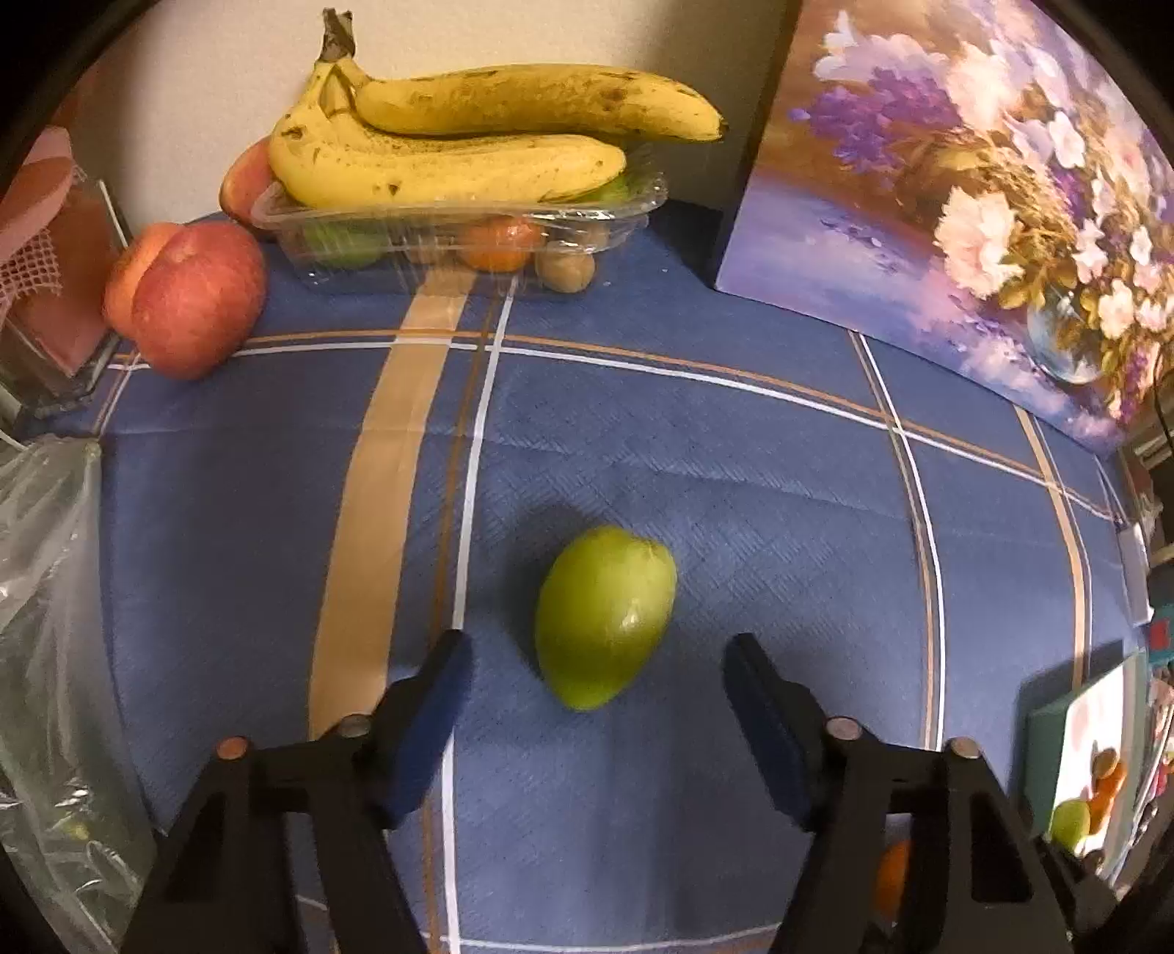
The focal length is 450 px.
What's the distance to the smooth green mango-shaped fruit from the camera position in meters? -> 0.107 meters.
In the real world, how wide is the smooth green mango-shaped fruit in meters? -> 0.034 meters.
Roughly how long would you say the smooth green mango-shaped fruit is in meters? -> 0.049 meters.
